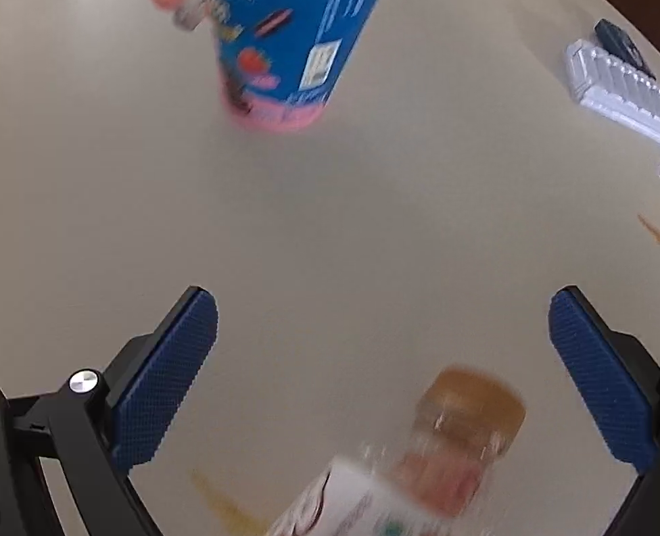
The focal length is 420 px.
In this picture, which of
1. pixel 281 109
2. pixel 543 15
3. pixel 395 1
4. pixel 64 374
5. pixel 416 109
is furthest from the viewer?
pixel 543 15

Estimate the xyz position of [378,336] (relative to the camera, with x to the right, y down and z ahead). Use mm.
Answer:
(20, 29, 175)

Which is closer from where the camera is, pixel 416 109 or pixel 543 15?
pixel 416 109

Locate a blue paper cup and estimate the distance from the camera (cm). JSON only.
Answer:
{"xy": [291, 18], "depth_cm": 13.9}

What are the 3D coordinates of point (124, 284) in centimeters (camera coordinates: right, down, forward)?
(-8.6, 1.0, 16.2)

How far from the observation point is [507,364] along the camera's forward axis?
0.179 m

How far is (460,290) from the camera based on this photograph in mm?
190

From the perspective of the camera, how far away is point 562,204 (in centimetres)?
22.5

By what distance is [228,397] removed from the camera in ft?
0.507

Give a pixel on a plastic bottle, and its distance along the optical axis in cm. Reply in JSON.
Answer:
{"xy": [389, 498], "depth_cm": 14.8}

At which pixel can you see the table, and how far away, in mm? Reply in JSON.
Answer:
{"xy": [44, 167], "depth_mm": 171}

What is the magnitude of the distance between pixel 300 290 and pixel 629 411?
5.31 inches

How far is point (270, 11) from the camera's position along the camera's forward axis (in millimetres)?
136

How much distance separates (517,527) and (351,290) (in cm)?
13.4

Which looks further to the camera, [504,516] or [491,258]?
[491,258]

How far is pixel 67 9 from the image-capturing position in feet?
0.701

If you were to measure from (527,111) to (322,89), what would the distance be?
158mm

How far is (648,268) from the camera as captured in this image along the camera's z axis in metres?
0.219

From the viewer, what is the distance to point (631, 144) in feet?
0.889

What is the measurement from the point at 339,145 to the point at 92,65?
0.159m
